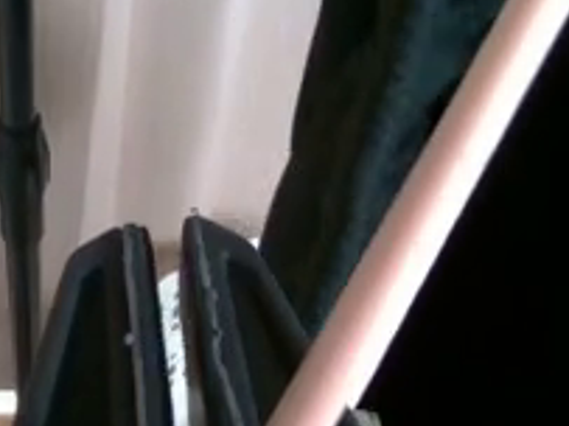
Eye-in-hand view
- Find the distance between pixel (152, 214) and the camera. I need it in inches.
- 45.2in.
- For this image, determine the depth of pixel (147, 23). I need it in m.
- 0.902m.
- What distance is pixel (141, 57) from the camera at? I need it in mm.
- 931mm.
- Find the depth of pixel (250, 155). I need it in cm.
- 121.1cm.
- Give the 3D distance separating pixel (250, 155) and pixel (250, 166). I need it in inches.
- 1.1in.
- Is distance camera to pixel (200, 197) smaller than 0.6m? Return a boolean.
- False
